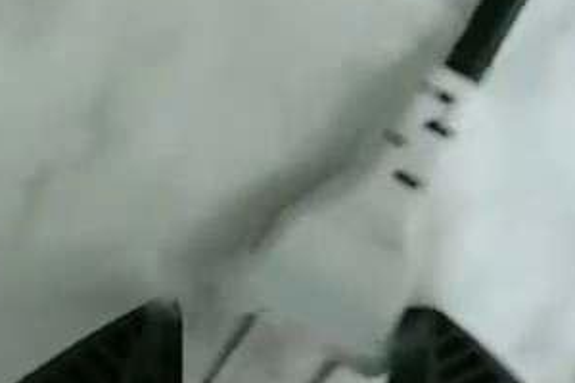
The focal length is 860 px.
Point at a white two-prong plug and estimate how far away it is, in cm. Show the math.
Position in the image: (330, 272)
Opposite edges: (280, 223), (411, 271)
Apparent span = √((411 − 280)² + (271 − 223)²) = 140 px
Physical span ≈ 2.0 cm
Depth = focal length × physical span ÷ apparent span = 860 × 2.0 ÷ 140 = 12.3 cm
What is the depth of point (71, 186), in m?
0.127
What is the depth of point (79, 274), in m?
0.131
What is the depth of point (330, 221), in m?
0.122
